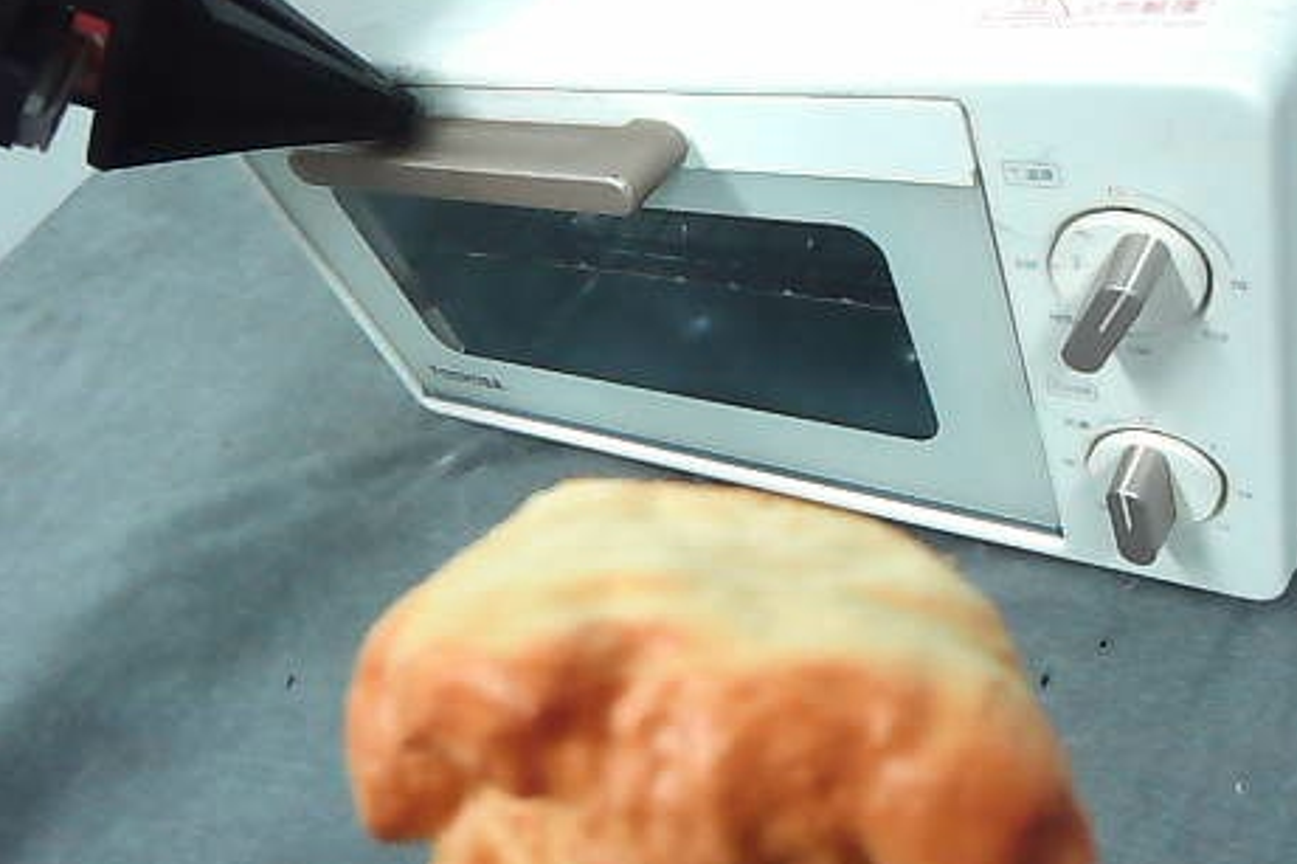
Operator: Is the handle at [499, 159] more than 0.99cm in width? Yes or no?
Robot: Yes
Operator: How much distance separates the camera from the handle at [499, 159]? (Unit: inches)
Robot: Roughly 13.6in from the viewpoint.
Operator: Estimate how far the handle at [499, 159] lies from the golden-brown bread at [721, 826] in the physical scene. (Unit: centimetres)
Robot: About 30.0cm apart.
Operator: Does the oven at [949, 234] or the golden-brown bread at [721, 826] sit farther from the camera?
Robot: The oven is further.
